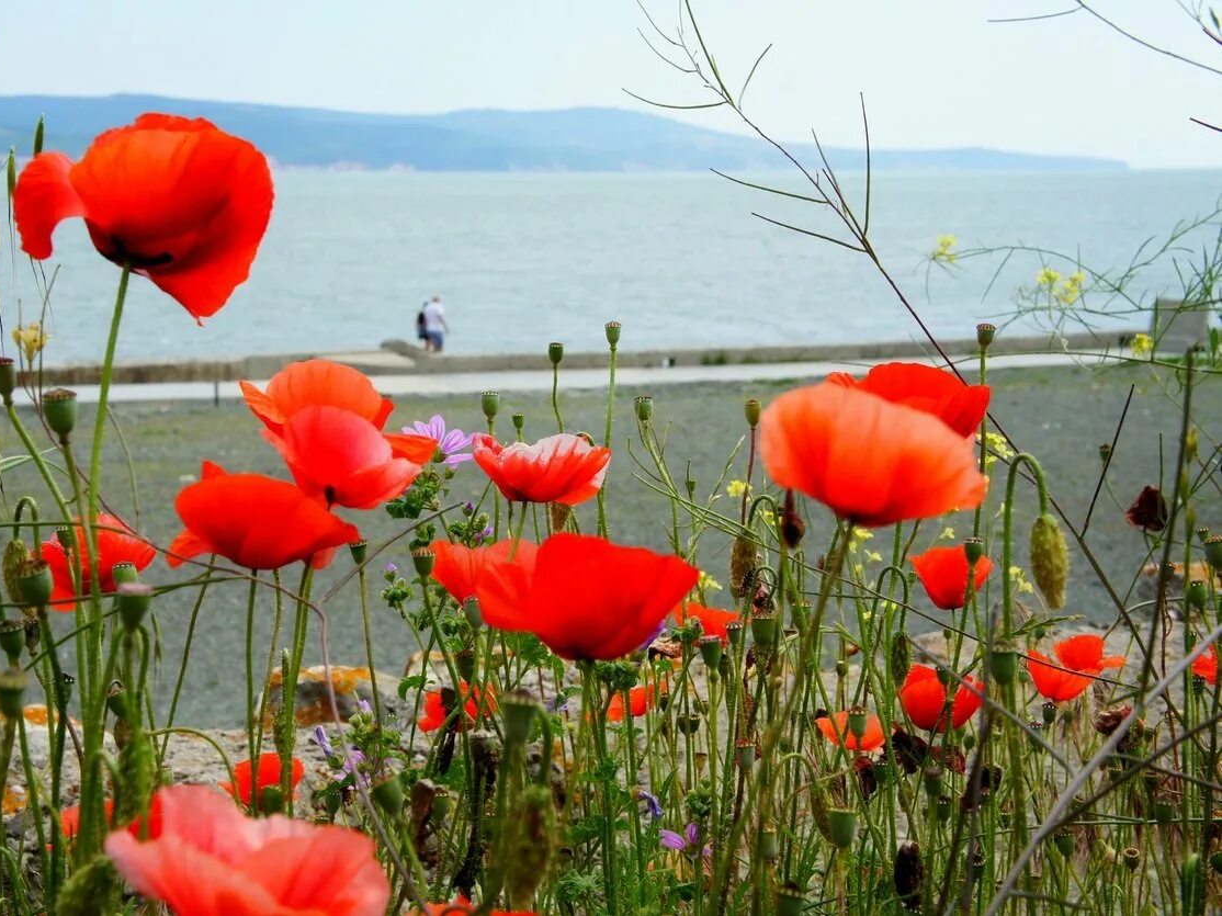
Q1. what is distance of the orange-red poppy flower at <157, 205> to the camera
Answer in a sentence.
A1. The distance from the camera to the orange-red poppy flower at <157, 205> is 53.0 centimeters.

Q2. Please tell me the depth of the spot at pixel <222, 256> as seen from the camera. Answer in a sentence.
A2. The range from the camera to the spot at pixel <222, 256> is 53.8 centimeters.

Q3. Kindly provide the distance between the orange-red poppy flower at <157, 205> and the spot at pixel <559, 481>. Answer in a sentence.
A3. The actual distance between the orange-red poppy flower at <157, 205> and the spot at pixel <559, 481> is close to 12.7 centimeters.

Q4. At what distance from the camera does the spot at pixel <619, 622> appear? Answer in a sentence.
A4. Looking through the camera, the spot at pixel <619, 622> is about 51.8 centimeters away.

Q5. Checking: how far is the spot at pixel <559, 481> from my camera right now? Answer in a sentence.
A5. The spot at pixel <559, 481> appears at a camera distance of 55.8 centimeters.

